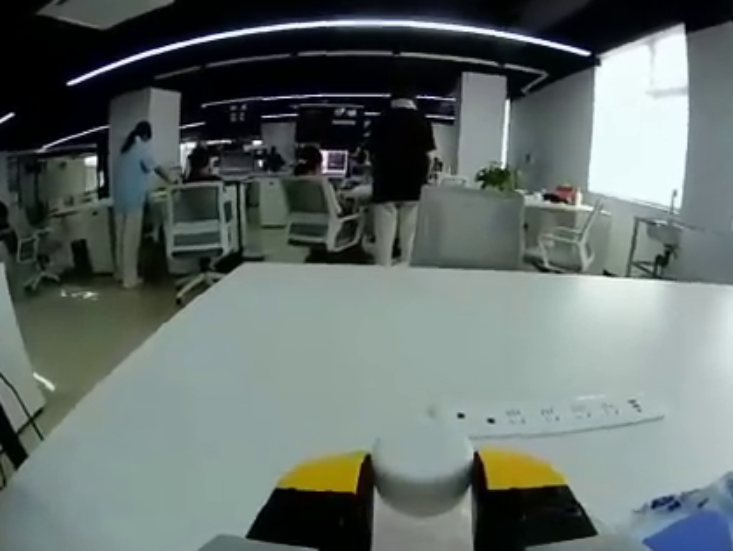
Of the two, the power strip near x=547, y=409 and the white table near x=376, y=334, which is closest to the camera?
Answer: The power strip, I think.
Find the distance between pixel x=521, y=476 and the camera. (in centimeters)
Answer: Its depth is about 8 cm.
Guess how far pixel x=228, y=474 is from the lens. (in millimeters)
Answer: Its depth is about 289 mm.
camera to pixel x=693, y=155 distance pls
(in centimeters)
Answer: Estimated at 195 cm.
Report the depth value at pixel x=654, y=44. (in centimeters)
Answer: I'd say 227 cm.
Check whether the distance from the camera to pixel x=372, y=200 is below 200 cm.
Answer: no
